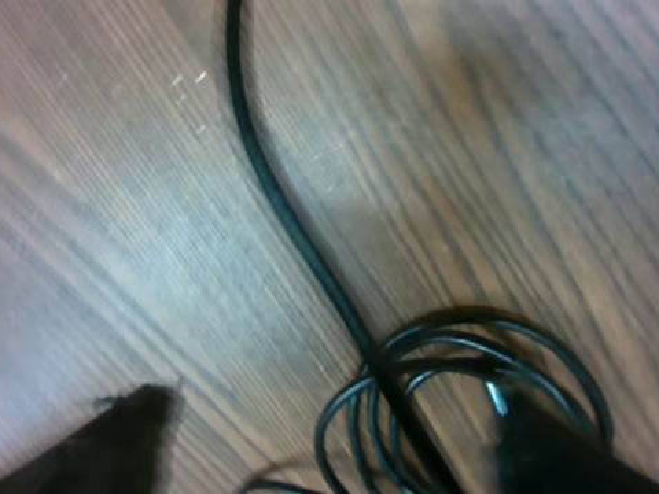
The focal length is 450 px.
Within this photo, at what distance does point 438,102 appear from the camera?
15.3 centimetres

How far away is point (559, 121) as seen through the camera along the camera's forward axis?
147 mm

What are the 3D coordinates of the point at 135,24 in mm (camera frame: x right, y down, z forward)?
(-74, -85, 169)

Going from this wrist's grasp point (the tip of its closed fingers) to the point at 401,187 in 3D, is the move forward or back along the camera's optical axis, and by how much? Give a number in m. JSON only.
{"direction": "forward", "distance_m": 0.070}

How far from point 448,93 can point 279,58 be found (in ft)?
0.20

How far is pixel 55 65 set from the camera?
0.18m

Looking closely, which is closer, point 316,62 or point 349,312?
point 316,62

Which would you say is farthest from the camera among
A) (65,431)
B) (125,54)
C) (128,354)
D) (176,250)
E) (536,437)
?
(65,431)

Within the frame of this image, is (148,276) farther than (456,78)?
Yes

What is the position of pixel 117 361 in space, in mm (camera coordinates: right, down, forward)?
(-105, 57, 223)

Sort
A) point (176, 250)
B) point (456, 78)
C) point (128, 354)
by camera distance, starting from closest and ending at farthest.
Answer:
point (456, 78)
point (176, 250)
point (128, 354)

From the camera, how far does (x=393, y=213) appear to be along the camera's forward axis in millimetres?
169

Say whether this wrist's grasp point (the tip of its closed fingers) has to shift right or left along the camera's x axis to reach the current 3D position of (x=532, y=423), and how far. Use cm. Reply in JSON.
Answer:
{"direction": "right", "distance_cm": 3.4}

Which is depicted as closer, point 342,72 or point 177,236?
point 342,72

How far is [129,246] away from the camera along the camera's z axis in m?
0.20

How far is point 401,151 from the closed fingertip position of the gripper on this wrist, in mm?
99

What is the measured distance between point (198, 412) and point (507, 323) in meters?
0.15

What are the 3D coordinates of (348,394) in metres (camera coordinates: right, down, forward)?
(0.008, 0.064, 0.194)

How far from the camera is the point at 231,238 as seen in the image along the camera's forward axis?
18.8cm

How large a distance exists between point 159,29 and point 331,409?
6.72 inches

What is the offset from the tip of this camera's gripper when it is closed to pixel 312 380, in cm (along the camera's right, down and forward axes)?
(-0.9, 2.6, 10.5)

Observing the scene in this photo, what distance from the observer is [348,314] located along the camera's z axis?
0.19 metres

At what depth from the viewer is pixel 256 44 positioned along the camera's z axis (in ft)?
0.53

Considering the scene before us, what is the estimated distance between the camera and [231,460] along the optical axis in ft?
0.74

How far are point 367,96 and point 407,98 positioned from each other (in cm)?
1.4

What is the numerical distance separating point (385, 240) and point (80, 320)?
15.6cm

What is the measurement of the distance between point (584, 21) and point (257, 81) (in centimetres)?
11.1
